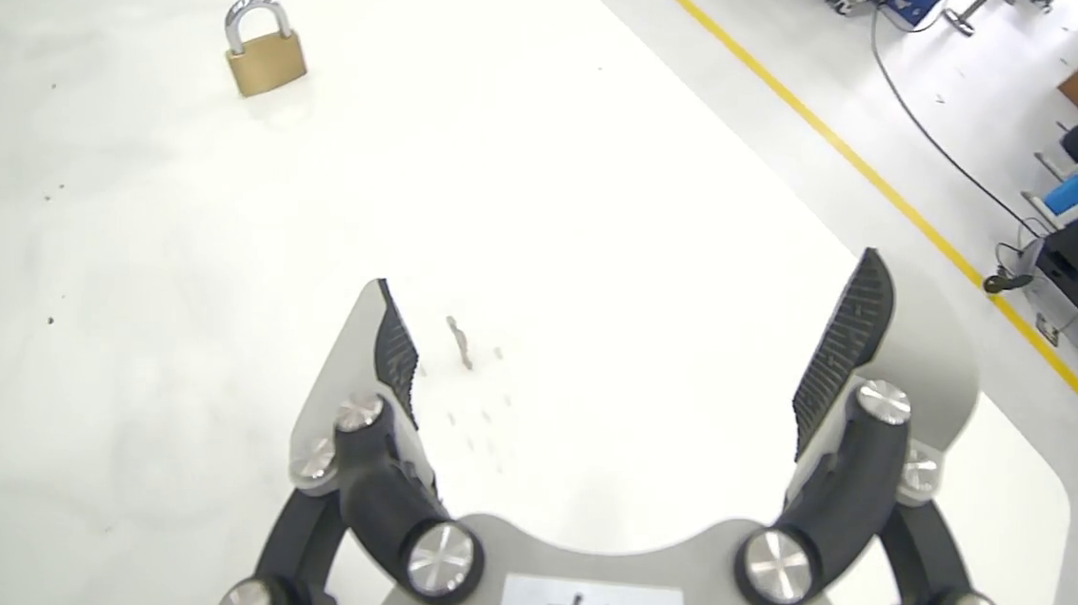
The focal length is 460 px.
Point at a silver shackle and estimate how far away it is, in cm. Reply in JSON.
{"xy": [250, 2], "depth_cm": 26.2}
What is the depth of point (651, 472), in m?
0.254
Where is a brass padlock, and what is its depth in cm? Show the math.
Pixel: (268, 61)
Edges: (227, 53), (293, 31)
Size in pixels = sqrt((293 - 227)^2 + (53 - 31)^2) = 70 px
Physical size: about 4.3 cm
Distance from the camera = focal length * physical size / size in pixels = 460 * 4.3 / 70 = 28.3 cm
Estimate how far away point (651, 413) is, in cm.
27.2
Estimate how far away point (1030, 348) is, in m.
1.676
